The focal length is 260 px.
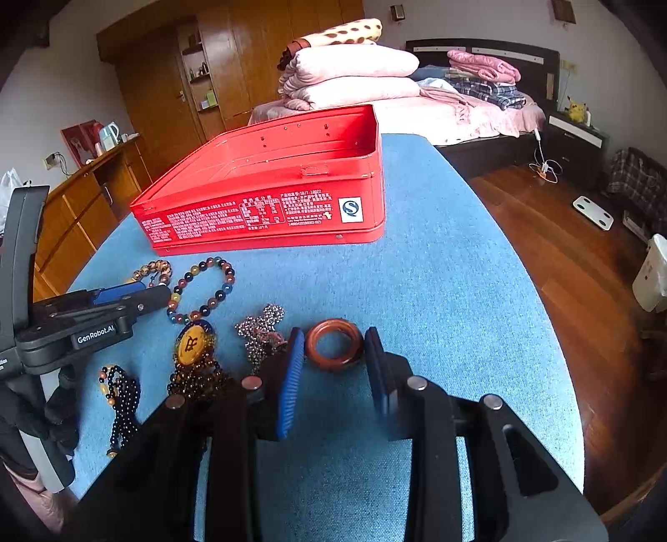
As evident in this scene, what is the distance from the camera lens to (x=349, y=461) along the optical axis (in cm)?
9.2

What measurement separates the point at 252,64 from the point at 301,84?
2.410 m

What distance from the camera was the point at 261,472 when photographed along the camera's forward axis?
9.1cm

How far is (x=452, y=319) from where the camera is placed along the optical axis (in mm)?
136

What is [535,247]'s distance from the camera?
84.6 centimetres

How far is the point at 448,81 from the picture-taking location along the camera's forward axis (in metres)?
1.286

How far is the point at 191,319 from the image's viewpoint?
0.523 ft

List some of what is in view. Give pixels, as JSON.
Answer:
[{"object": "brown ring", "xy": [333, 343]}, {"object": "black bead necklace", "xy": [121, 400]}]

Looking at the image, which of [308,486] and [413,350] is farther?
[413,350]

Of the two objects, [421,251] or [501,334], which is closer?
[501,334]

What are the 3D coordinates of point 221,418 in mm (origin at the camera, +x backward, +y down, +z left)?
(-57, 40, 31)

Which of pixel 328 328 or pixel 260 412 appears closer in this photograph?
pixel 260 412

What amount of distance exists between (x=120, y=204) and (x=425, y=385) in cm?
199.7

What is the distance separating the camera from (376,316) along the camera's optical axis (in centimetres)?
14.7

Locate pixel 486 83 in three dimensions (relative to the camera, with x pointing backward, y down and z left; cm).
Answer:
(-103.5, -116.7, -93.1)

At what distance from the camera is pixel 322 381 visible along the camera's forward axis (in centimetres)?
12.3

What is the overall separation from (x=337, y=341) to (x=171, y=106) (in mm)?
4144

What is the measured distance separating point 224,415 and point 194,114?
4055 millimetres
